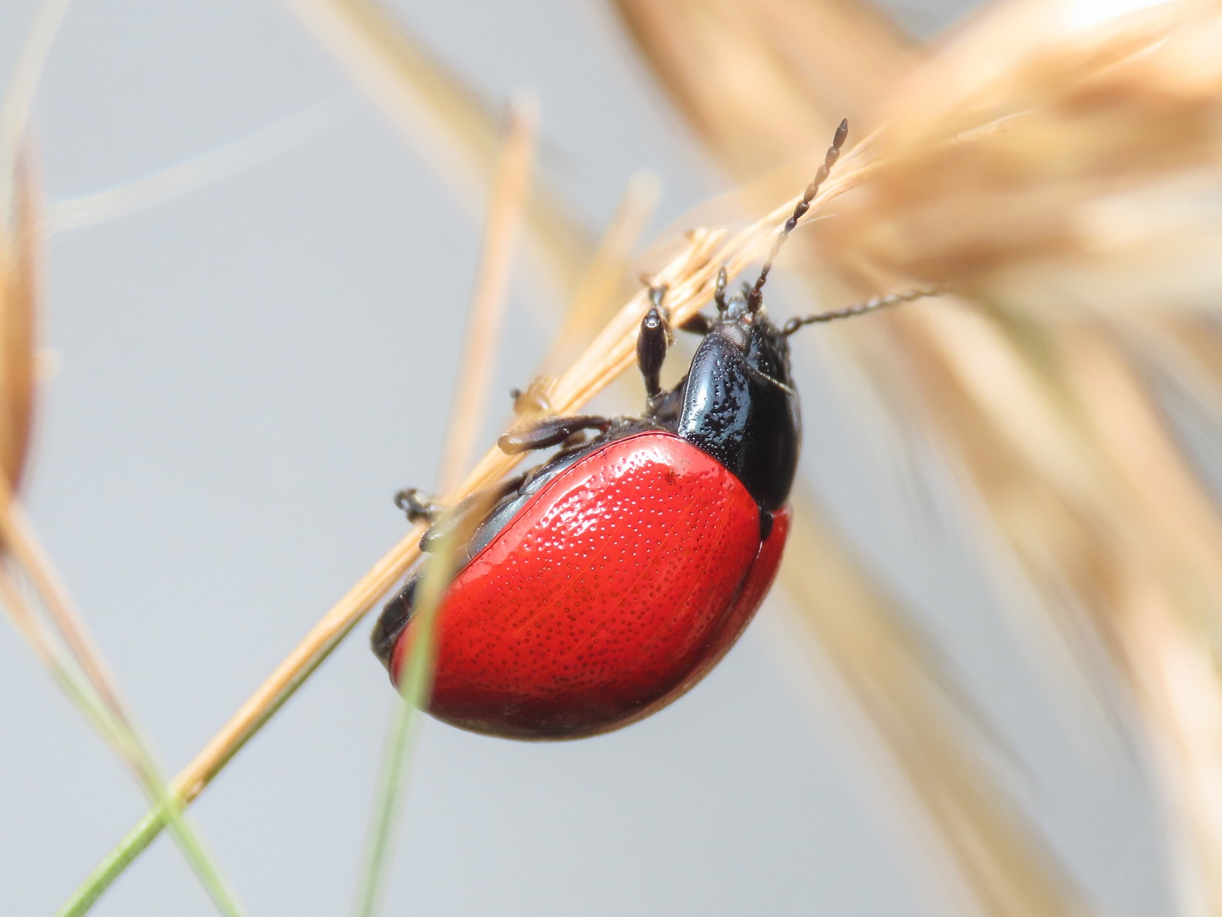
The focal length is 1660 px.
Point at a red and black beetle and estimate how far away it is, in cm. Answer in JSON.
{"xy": [625, 538], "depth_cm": 2.7}
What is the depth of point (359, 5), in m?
0.028
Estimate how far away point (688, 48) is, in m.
0.028
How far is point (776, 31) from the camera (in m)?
0.028
